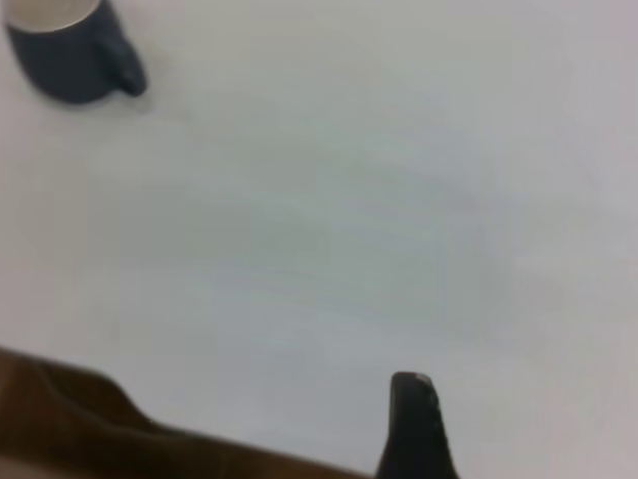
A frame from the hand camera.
How far away from the viewer does the spot at pixel column 72, row 216 sit? Answer: approx. 513mm
distance from the spot at pixel column 465, row 50 to the spot at pixel column 154, row 269? Answer: approx. 362mm
please estimate depth for the spot at pixel column 18, row 137 Answer: approx. 545mm
Estimate how far from the lens the spot at pixel column 395, row 202 is. Answer: approx. 534mm
The spot at pixel column 530, row 202 is how far from the camera? Answer: approx. 539mm
